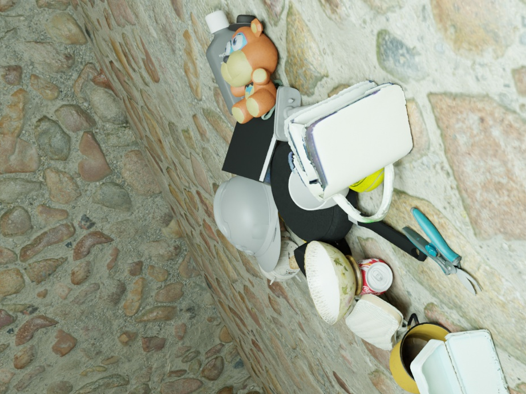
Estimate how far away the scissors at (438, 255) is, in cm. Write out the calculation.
Edge pixels: (411, 209), (480, 290)
Real size parallel to the image plane ≈ 15.1 cm
Size in pixels = √((480 − 411)² + (290 − 209)²) = 106 px
Focal length ≈ 520 px
Distance from the camera = focal length × real size ÷ size in pixels = 520 × 15.1 ÷ 106 = 74.1 cm
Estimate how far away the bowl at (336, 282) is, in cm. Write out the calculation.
Edge pixels: (315, 241), (334, 324)
Real size parallel to the image plane ≈ 14.5 cm
Size in pixels = √((334 − 315)² + (324 − 241)²) = 85 px
Distance from the camera = focal length × real size ÷ size in pixels = 520 × 14.5 ÷ 85 = 88.7 cm
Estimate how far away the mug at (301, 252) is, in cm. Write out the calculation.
Edge pixels: (296, 263), (346, 241)
Real size parallel to the image plane ≈ 10.6 cm
Size in pixels = √((346 − 296)² + (263 − 241)²) = 55 px
Distance from the camera = focal length × real size ÷ size in pixels = 520 × 10.6 ÷ 55 = 100.2 cm
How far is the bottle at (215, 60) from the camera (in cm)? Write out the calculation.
Edge pixels: (220, 10), (228, 112)
Real size parallel to the image plane ≈ 18.3 cm
Size in pixels = √((228 − 220)² + (112 − 10)²) = 102 px
Distance from the camera = focal length × real size ÷ size in pixels = 520 × 18.3 ÷ 102 = 93.3 cm
